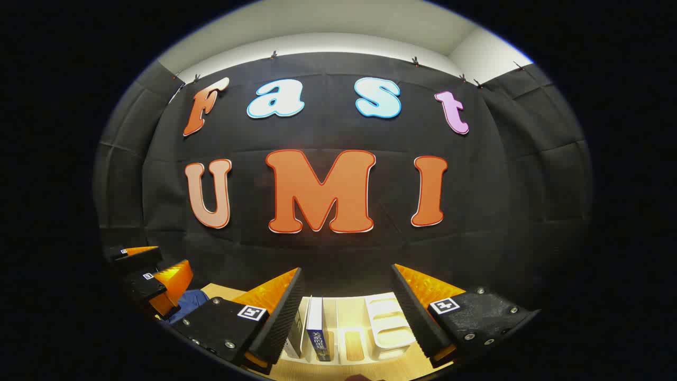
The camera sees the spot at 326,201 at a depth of 534 mm.
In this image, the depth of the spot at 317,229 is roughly 547 mm.
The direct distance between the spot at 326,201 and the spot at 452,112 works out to 731 mm.
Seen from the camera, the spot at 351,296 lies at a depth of 611 mm.
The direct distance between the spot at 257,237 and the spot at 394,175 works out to 540 mm.
